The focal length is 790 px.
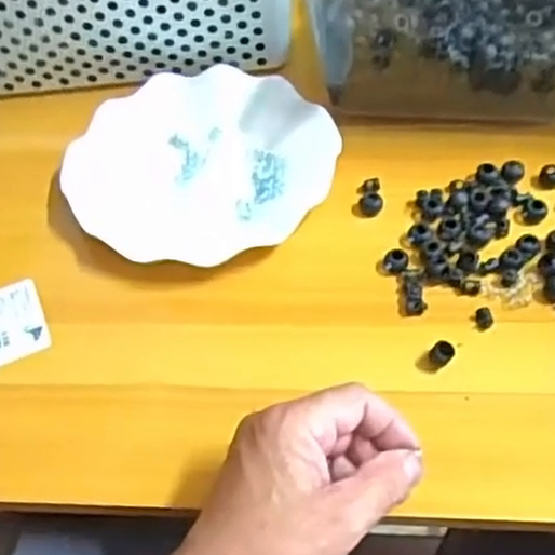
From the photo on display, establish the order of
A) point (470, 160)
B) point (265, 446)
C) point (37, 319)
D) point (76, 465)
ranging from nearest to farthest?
point (265, 446) → point (76, 465) → point (37, 319) → point (470, 160)

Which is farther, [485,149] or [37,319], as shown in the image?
[485,149]

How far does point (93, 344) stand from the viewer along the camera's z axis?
0.496 metres

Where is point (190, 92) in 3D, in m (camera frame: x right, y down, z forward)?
(-0.067, -0.141, 0.608)

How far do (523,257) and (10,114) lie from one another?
0.397 meters

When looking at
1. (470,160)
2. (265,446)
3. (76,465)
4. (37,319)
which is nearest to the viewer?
(265,446)

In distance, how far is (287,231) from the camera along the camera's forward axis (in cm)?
53.0

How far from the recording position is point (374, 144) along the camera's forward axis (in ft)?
1.886

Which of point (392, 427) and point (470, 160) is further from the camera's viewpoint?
point (470, 160)

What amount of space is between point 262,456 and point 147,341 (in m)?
0.165

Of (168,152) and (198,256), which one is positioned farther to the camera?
(168,152)

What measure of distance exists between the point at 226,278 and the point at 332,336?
0.271 feet

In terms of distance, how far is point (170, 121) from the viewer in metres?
0.595

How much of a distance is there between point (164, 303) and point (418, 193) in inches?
7.31

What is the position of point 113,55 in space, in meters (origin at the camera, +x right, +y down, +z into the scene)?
(-0.125, -0.170, 0.610)

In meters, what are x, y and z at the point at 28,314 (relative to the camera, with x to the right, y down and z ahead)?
(-0.162, 0.024, 0.512)

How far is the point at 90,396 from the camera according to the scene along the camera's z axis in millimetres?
474

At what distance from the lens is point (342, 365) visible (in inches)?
18.66

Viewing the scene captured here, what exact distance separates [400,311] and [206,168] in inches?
7.04

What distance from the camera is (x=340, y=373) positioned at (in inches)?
18.54

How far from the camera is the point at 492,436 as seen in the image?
43.6 cm

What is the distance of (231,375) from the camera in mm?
480

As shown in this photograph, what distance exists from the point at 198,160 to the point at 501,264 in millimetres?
226
